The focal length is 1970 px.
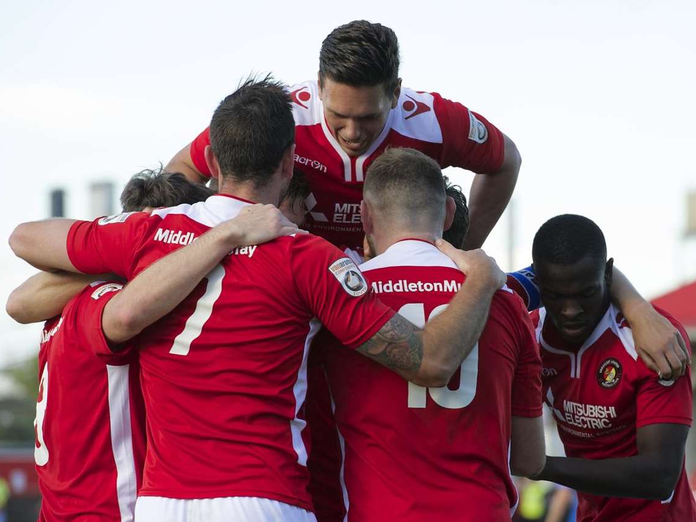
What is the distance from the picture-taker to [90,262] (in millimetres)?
7868

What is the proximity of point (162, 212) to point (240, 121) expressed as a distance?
0.49m

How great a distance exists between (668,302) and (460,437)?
25472mm

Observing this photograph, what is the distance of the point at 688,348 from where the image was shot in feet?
32.5

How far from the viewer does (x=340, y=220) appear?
420 inches

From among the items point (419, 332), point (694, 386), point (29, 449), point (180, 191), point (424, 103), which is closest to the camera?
point (419, 332)

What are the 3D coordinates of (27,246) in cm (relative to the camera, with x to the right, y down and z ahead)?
(-131, -6, 808)

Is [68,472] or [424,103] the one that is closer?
[68,472]

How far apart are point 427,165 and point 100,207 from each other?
14.3 m

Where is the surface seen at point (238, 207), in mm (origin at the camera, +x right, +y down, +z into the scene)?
(-426, -208, 7696)

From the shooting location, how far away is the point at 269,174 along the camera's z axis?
786 cm

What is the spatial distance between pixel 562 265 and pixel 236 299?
2615mm

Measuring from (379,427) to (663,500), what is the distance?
295 cm

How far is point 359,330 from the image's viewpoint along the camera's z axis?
7254 millimetres

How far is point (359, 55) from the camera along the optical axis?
373 inches

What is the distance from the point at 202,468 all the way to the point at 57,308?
1.55 metres

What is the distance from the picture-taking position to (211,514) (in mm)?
7083

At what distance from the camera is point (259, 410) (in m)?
7.20

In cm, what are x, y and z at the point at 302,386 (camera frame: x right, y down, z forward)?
(-18, 48, 752)

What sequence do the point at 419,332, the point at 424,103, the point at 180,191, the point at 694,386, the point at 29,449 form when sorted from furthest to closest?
the point at 29,449
the point at 694,386
the point at 424,103
the point at 180,191
the point at 419,332

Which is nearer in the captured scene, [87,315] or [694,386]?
[87,315]

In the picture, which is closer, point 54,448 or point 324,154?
point 54,448

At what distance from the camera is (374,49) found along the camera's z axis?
959 centimetres
